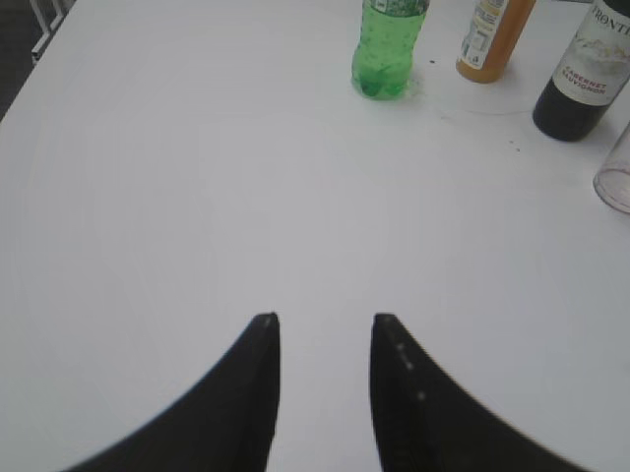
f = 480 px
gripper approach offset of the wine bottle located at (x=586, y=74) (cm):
30.8
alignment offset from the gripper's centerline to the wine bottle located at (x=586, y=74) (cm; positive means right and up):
21.1, 4.7
